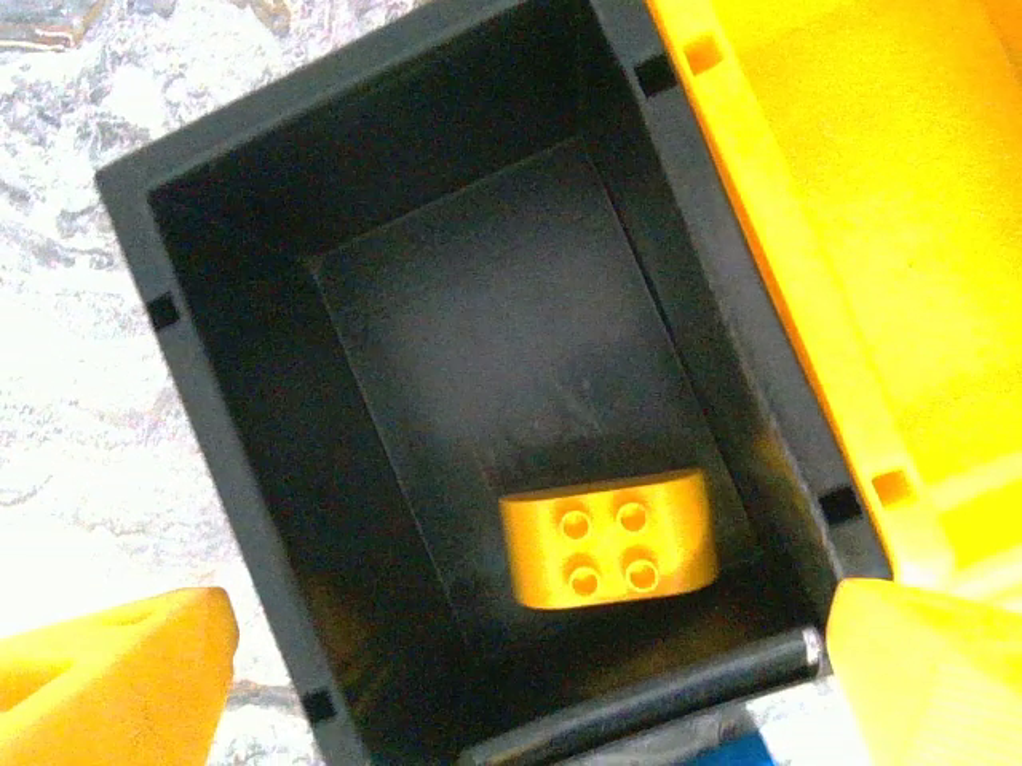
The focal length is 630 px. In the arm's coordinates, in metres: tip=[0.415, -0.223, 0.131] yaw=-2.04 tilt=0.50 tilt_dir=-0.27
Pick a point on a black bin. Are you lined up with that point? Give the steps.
Black bin: at (444, 272)
Spot straight below the gripper: (557, 523)
Gap right in the picture ≈ -0.038 m
Gap up in the picture ≈ 0.076 m
Picture right, in the arm's axes = (cos(yaw), sin(yaw)) = (cos(-2.04), sin(-2.04)) = (-0.452, -0.892)
Picture up, in the arm's axes = (-sin(yaw), cos(yaw)) = (0.892, -0.452)
Move = gap right * picture right + gap up * picture up = -0.038 * (-0.452, -0.892) + 0.076 * (0.892, -0.452) = (0.085, 0.000) m
New position = tip + move = (0.415, -0.223) + (0.085, 0.000) = (0.500, -0.223) m
Length of the move = sqrt(0.085^2 + 0.000^2) = 0.085 m
Lined up (within 0.02 m)? 0.085 >= 0.02, so no
